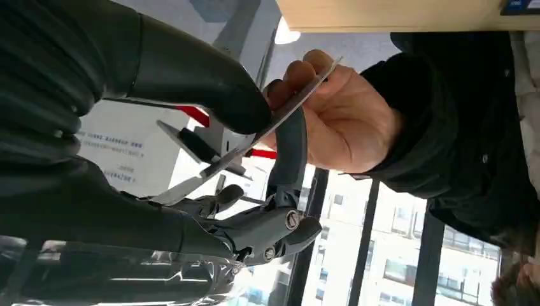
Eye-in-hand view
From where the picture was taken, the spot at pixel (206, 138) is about 1.104 m away.
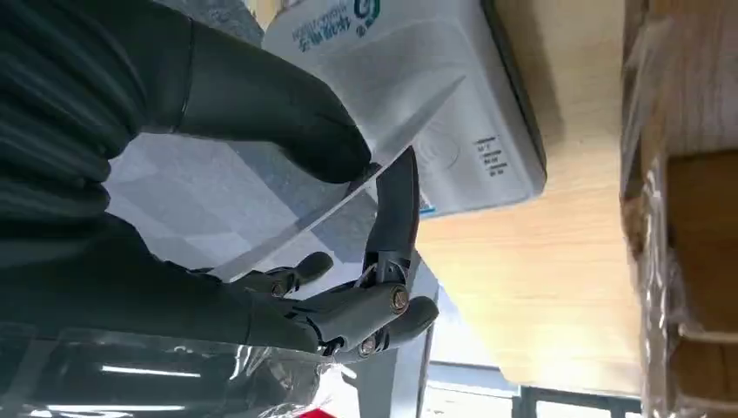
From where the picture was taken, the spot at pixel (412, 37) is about 0.126 m away.
